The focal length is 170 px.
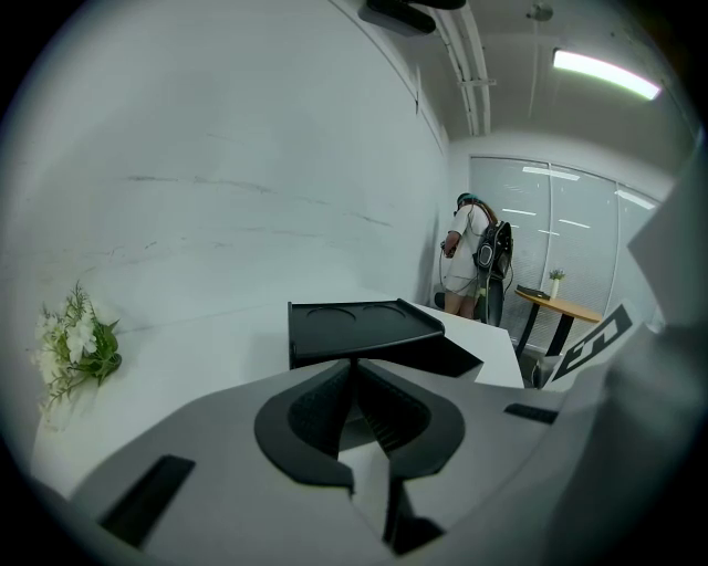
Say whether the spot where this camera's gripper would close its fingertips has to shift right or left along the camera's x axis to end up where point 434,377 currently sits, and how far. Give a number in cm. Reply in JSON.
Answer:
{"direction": "right", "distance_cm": 3.4}

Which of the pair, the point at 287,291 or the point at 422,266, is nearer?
the point at 287,291

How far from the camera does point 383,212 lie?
787 millimetres

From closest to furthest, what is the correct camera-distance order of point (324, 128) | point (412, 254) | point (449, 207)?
point (324, 128)
point (412, 254)
point (449, 207)

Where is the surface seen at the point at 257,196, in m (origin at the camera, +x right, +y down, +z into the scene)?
(-0.229, -0.203, 0.339)

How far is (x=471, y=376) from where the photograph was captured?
16.9 centimetres

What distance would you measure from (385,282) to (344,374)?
900mm

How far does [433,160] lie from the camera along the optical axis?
4.248 feet

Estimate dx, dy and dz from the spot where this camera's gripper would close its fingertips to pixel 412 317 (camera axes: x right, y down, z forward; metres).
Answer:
(0.097, 0.012, 0.178)

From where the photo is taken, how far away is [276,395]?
0.062 m

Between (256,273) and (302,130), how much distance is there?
422 millimetres

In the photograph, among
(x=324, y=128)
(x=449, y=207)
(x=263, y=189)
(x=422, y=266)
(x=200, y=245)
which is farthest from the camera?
(x=449, y=207)

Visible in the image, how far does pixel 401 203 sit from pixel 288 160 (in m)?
0.728

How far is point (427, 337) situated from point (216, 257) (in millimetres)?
436

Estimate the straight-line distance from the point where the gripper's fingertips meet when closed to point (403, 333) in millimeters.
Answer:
139

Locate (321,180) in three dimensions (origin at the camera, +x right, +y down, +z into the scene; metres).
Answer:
(-0.101, -0.315, 0.469)

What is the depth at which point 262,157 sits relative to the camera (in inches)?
12.50

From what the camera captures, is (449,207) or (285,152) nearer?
(285,152)

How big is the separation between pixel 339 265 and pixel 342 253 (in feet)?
0.157

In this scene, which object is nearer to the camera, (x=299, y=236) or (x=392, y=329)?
(x=392, y=329)

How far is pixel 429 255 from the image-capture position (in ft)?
5.557

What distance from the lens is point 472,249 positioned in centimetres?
121.0

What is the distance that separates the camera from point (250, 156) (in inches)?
11.61

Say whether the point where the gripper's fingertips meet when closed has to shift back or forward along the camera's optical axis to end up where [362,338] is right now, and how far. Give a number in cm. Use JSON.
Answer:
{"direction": "forward", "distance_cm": 9.9}

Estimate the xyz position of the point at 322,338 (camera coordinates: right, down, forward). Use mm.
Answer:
(-39, 71, 200)

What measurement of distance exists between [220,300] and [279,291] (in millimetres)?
158

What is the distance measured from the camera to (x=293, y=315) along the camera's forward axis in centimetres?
24.7
